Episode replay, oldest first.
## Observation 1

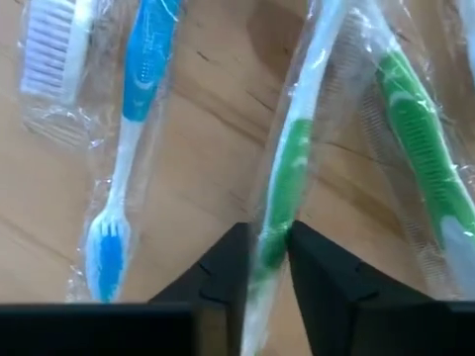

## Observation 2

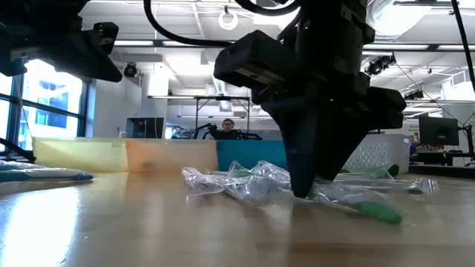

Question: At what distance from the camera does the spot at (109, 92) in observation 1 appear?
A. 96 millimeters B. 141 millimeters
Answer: A

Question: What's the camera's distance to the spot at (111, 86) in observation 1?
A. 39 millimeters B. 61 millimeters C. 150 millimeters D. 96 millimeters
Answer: D

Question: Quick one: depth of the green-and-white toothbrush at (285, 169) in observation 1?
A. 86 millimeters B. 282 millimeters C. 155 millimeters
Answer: A

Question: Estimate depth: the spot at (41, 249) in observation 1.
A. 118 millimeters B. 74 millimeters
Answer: A

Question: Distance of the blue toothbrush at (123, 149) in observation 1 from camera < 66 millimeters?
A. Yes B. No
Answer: B

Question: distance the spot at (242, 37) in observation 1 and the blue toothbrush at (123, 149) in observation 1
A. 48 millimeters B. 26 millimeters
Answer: A

